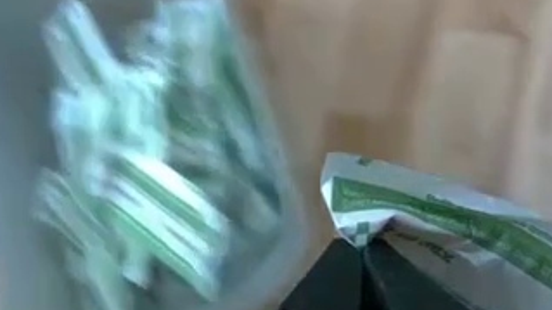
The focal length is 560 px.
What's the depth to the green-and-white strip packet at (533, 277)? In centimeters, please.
9.6 cm.

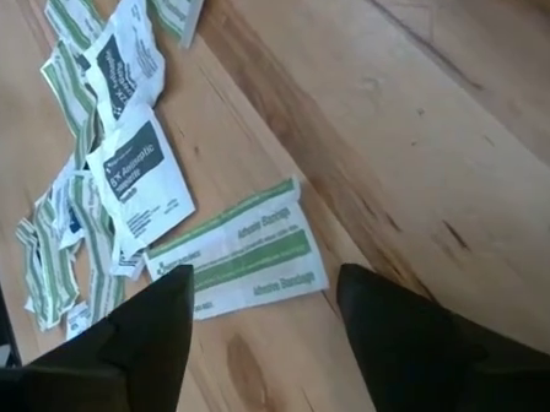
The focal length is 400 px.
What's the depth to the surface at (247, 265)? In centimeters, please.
13.1 cm.

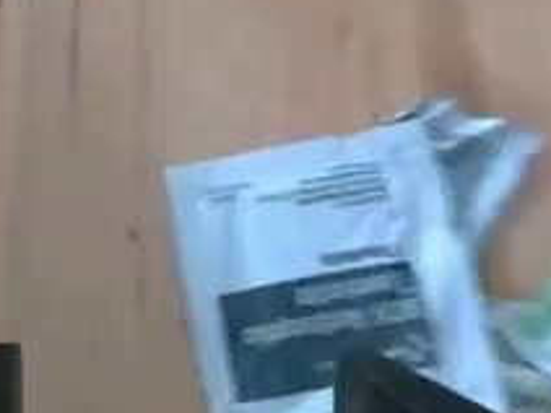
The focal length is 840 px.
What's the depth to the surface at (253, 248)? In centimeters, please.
16.4 cm.

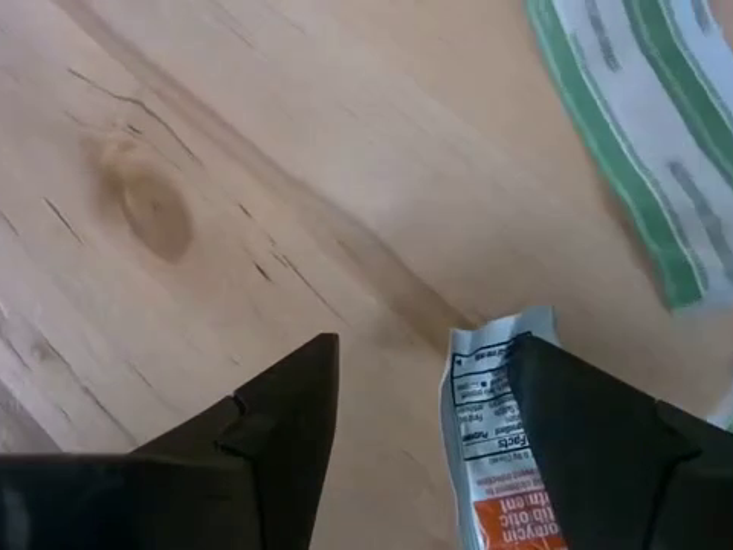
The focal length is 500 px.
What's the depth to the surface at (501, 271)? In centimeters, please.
9.0 cm.

